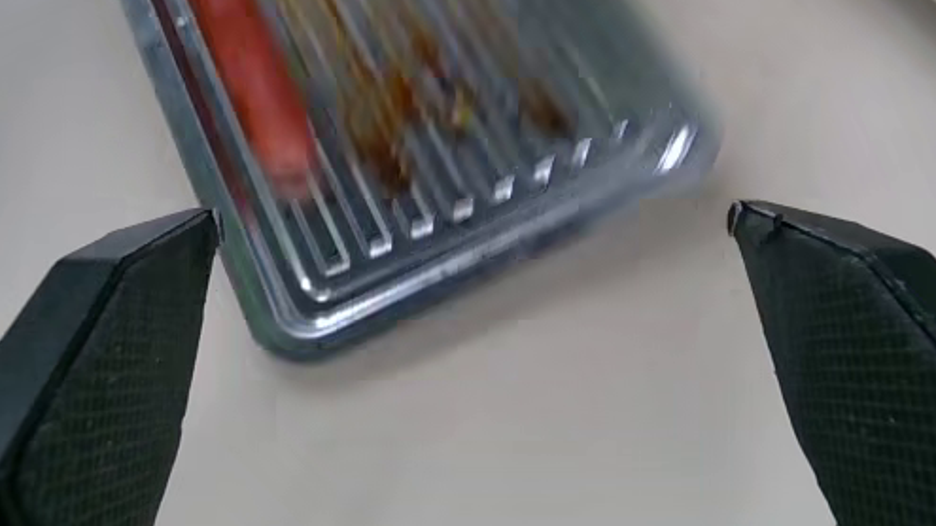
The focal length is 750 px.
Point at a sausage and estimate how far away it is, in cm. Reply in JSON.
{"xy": [271, 110], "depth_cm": 20.6}
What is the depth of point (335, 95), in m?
0.226
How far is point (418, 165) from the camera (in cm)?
21.5
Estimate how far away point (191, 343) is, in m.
0.091
